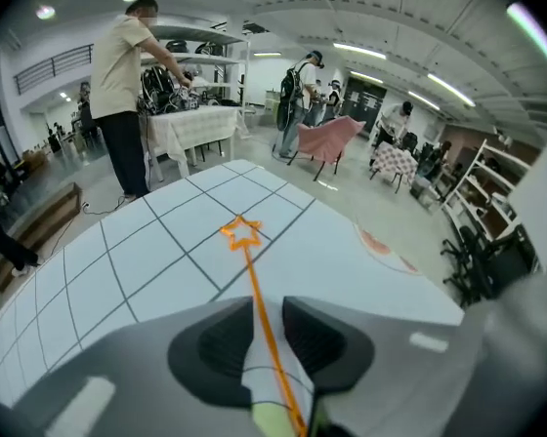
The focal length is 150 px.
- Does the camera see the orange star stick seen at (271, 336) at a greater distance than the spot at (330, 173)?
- No
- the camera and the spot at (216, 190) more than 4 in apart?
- Yes
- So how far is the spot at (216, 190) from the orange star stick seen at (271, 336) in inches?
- Close to 7.5 in.
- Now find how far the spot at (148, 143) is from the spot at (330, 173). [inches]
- That's roughly 92.2 in.
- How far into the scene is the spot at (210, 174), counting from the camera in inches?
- About 9.2 in from the camera.
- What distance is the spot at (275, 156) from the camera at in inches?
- 92.5 in.
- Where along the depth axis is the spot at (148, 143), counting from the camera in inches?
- 37.6 in, roughly.
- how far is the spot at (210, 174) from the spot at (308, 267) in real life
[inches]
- 8.3 in or so.
